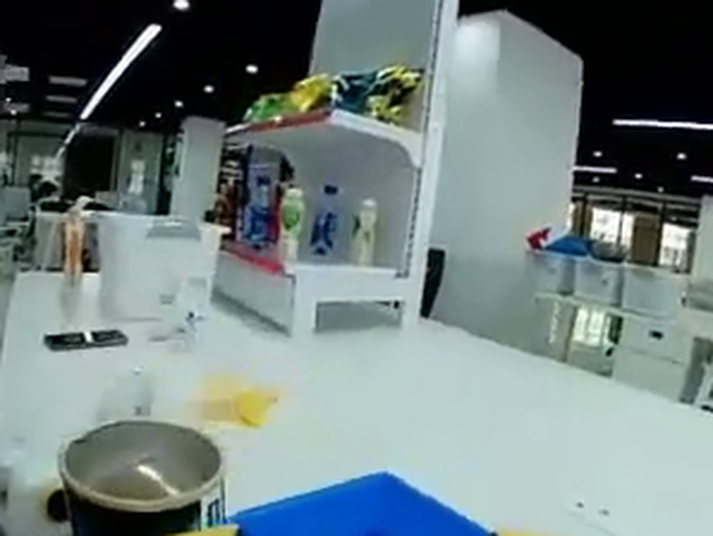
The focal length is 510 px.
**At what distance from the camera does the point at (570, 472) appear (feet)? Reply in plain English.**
2.0 ft or so.

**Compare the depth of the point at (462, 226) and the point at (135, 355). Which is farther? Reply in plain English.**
Farther: the point at (462, 226)

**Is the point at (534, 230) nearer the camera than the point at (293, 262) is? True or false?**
false

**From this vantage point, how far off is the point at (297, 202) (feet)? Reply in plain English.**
4.1 ft, roughly.

